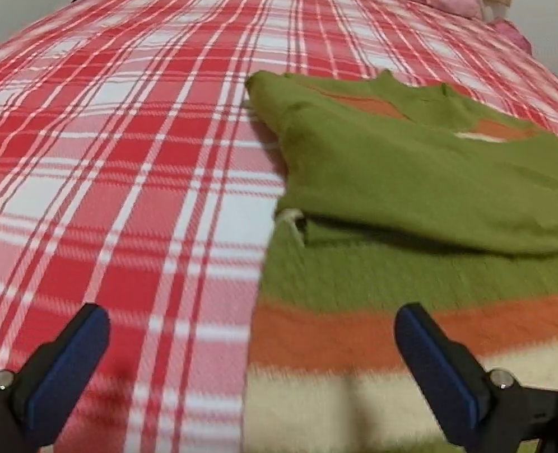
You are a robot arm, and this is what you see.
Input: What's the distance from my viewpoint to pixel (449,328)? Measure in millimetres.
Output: 173
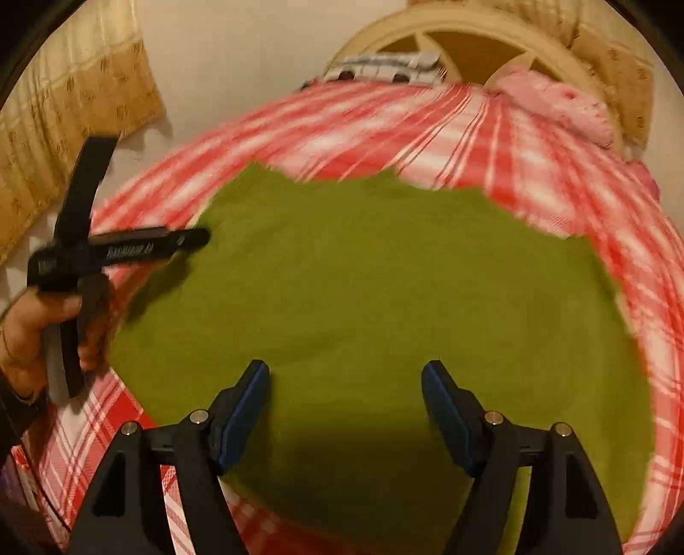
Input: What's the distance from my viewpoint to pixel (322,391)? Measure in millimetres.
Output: 135
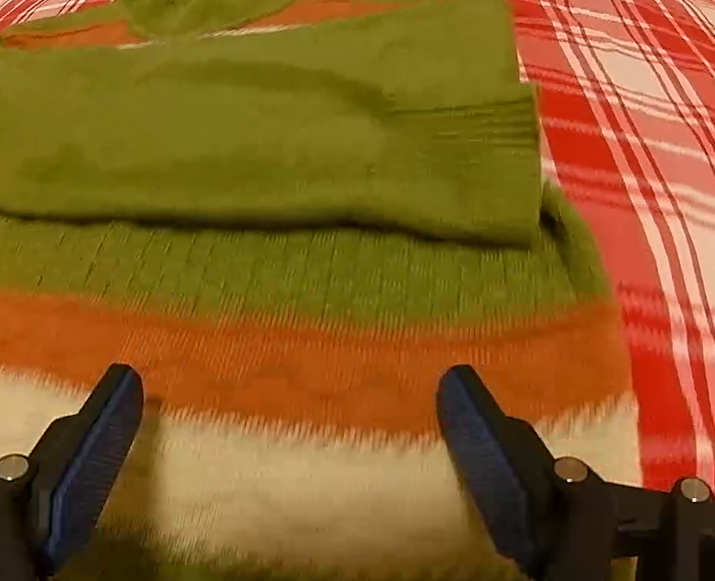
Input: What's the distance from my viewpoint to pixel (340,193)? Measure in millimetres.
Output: 161
